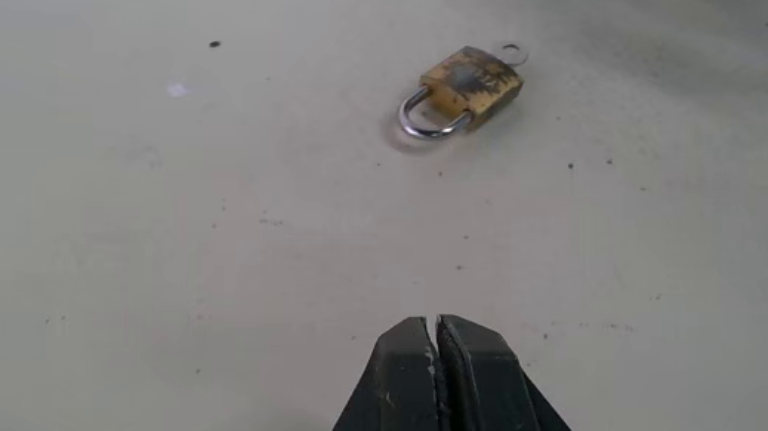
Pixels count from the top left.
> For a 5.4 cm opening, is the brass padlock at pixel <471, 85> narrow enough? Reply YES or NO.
YES.
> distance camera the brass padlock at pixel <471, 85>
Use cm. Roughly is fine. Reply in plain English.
Relative to the camera, the brass padlock at pixel <471, 85> sits at a depth of 18 cm.
